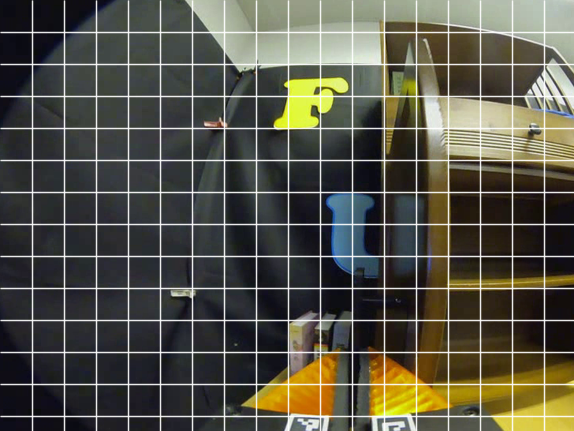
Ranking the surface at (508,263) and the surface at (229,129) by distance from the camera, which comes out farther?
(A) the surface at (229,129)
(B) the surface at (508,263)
A
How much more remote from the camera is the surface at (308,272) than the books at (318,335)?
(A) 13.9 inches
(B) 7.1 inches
A
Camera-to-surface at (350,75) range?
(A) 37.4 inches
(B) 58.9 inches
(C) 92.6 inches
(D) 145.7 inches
A
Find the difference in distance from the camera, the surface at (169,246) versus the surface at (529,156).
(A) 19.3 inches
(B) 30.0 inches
A
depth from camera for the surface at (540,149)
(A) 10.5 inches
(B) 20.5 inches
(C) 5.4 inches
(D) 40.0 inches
A
